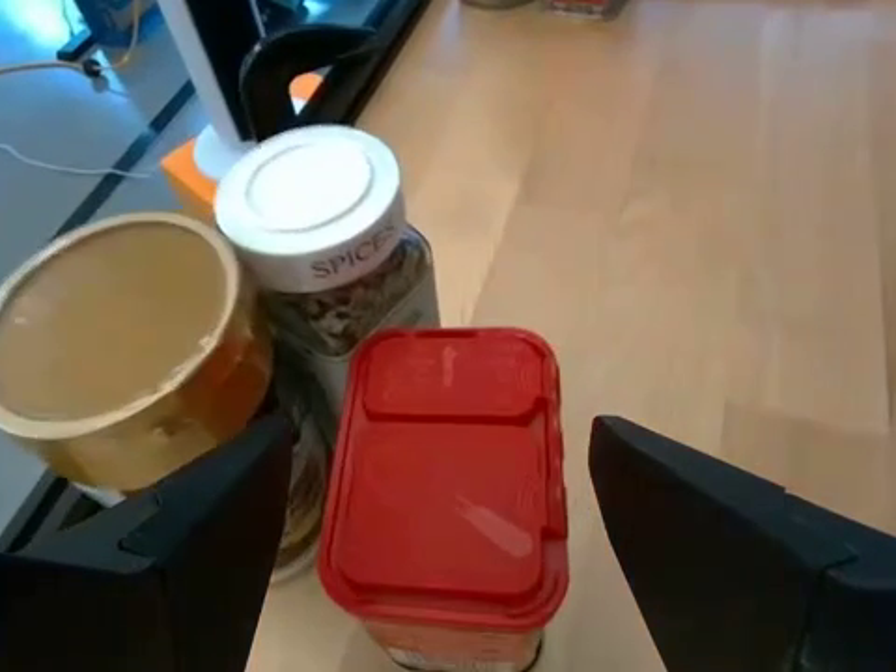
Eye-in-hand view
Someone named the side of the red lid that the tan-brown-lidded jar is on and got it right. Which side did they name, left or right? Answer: Left.
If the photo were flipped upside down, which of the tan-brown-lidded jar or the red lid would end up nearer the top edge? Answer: The red lid.
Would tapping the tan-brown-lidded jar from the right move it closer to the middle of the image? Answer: No.
